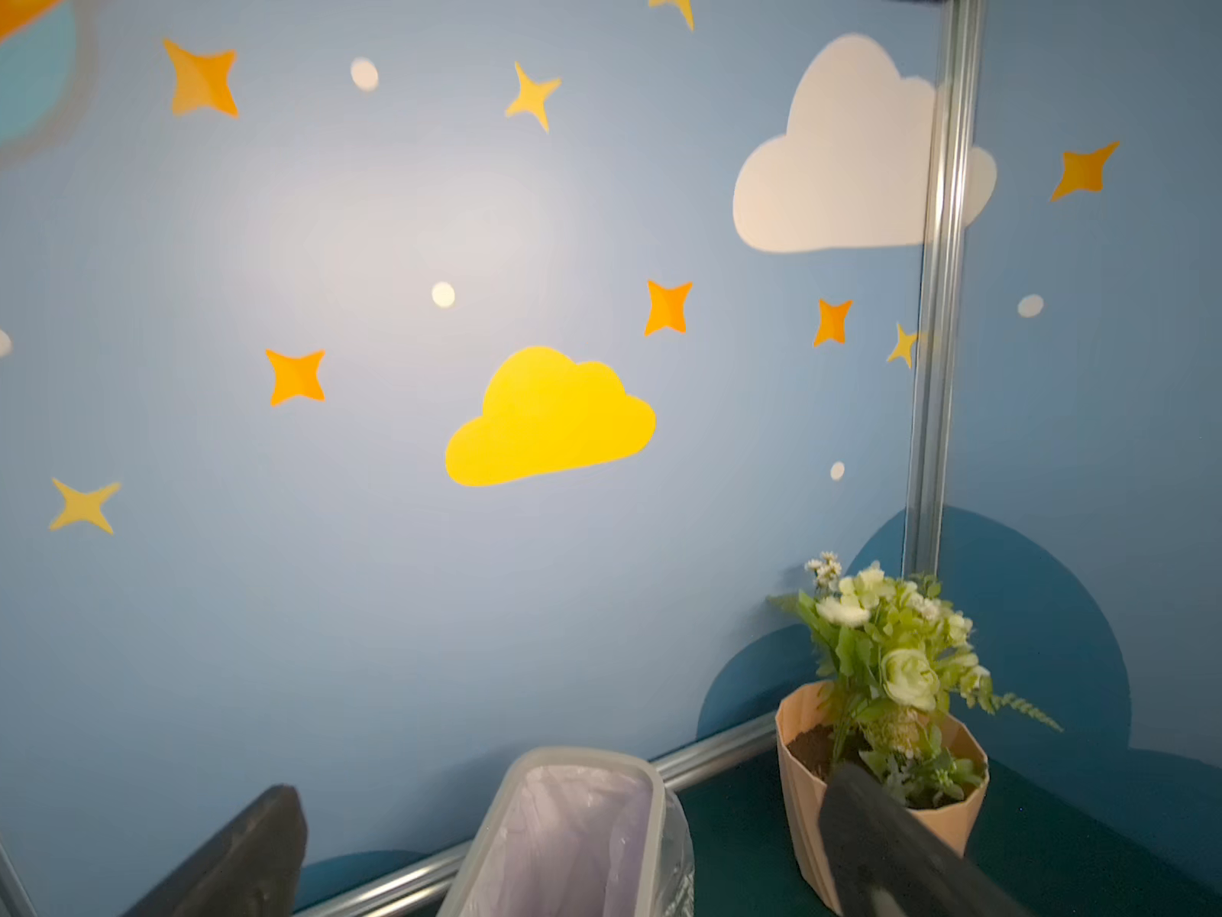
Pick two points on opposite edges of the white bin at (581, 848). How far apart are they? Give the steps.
Physical size ≈ 15.8 cm
Edge pixels: (479, 832), (688, 832)
Size in pixels = 688 - 479 = 209 px
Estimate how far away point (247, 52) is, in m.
0.389
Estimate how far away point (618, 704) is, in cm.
65.5
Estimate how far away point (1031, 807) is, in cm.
65.9
